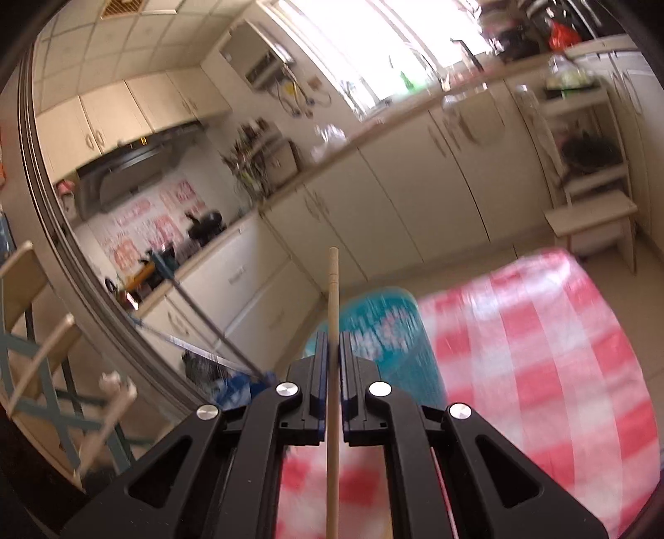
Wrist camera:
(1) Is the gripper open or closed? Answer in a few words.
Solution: Nearly closed, around a thin stick
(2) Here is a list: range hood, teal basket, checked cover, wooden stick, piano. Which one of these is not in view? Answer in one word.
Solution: Piano
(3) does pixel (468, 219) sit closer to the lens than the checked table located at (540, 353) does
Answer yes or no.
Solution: no
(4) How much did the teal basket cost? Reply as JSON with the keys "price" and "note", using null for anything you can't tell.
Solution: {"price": null, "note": "The photo doesn't show what the basket cost."}
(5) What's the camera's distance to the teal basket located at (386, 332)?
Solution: It's roughly 0.299 m from the lens.
